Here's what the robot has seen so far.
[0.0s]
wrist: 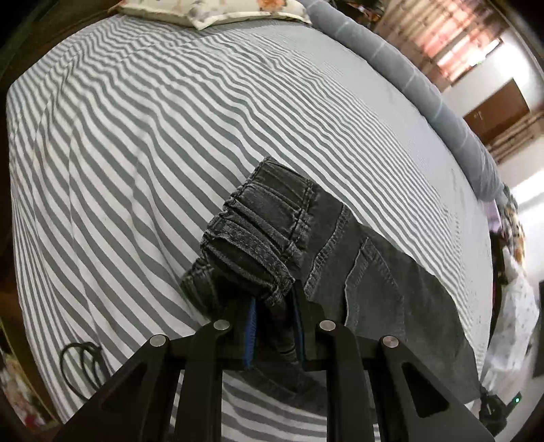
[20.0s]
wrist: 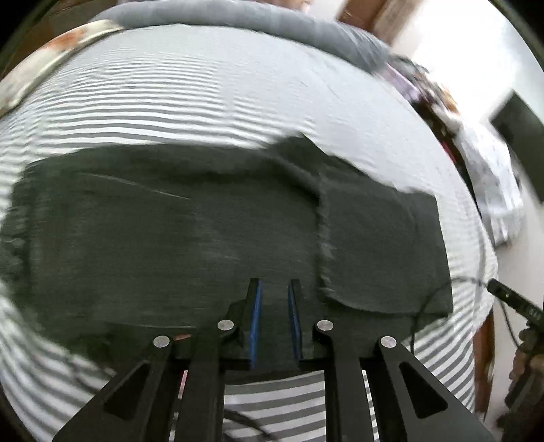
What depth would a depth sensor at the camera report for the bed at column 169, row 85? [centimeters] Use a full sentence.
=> The picture puts the bed at column 169, row 85 at a depth of 24.6 centimetres.
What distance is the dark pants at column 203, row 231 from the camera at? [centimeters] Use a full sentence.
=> The z-distance from the camera to the dark pants at column 203, row 231 is 17.0 centimetres.
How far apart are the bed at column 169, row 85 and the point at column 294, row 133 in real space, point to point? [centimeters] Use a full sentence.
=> Taking depth into account, the bed at column 169, row 85 and the point at column 294, row 133 are 21.9 centimetres apart.
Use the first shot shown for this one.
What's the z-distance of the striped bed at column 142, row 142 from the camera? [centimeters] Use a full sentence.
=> The z-distance from the camera to the striped bed at column 142, row 142 is 16.7 centimetres.
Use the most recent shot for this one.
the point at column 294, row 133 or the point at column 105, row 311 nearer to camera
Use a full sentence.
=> The point at column 294, row 133 and the point at column 105, row 311 differ in depth, and the closer of them is the point at column 105, row 311.
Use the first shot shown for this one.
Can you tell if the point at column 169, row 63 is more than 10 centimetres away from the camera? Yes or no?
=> yes
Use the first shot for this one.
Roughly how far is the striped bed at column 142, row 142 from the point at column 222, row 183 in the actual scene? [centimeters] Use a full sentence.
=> Going straight from the striped bed at column 142, row 142 to the point at column 222, row 183 covers 9.6 centimetres.
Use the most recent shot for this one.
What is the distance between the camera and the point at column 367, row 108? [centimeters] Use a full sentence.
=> The estimated depth of the point at column 367, row 108 from the camera is 43.2 centimetres.
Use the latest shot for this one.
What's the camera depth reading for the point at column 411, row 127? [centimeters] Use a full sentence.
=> The point at column 411, row 127 has a depth from the camera of 53.1 centimetres.
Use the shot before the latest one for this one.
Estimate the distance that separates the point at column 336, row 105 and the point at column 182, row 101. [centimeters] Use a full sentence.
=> The Euclidean distance from the point at column 336, row 105 to the point at column 182, row 101 measures 26.0 centimetres.
